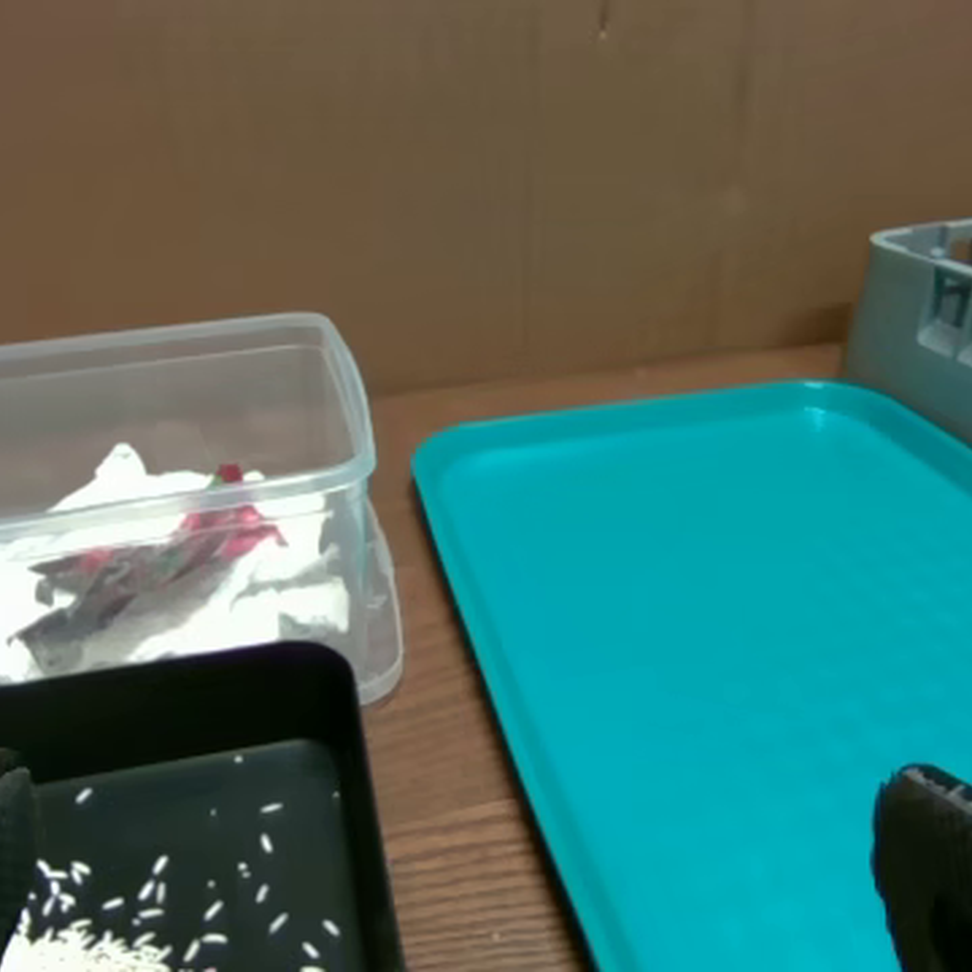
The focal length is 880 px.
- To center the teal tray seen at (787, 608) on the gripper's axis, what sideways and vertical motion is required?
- 14.5 cm to the right; 14.8 cm down
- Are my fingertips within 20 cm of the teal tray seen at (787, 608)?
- No
